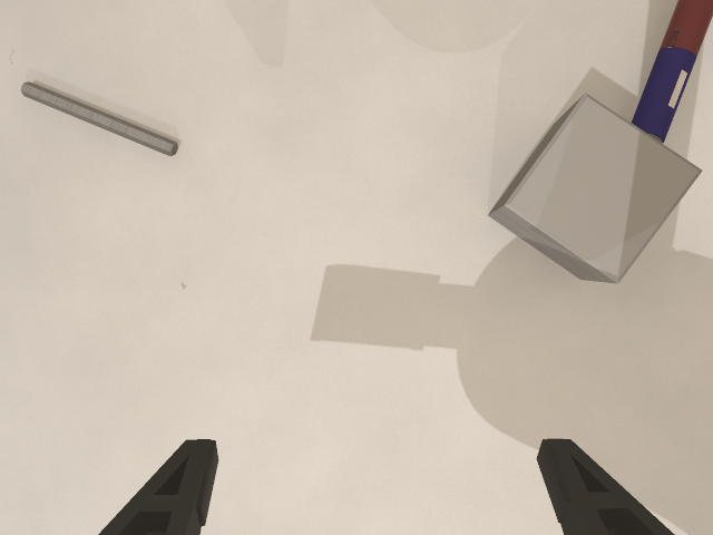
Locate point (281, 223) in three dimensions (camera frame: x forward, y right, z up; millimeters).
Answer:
(186, -25, 14)

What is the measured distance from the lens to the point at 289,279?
0.610ft

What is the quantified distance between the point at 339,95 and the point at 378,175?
0.029m

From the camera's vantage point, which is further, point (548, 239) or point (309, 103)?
point (309, 103)

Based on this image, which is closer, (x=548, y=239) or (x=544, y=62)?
(x=548, y=239)

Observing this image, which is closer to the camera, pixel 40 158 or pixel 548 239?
pixel 548 239

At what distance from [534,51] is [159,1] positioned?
4.87 inches

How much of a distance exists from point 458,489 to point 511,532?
0.021 metres

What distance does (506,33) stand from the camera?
7.02 inches

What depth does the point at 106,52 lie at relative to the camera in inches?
7.54

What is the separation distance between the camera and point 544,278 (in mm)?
178

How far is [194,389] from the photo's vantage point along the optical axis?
0.622 feet

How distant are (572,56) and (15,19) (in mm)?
186

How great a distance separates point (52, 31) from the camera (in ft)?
0.634

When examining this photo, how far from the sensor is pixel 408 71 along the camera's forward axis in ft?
0.595

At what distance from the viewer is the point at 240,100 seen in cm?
18.7

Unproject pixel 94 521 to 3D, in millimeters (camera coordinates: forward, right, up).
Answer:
(194, -90, -86)

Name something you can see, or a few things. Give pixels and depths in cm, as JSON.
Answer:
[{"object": "battery", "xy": [673, 67], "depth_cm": 16.4}, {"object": "block", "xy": [594, 192], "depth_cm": 14.3}]
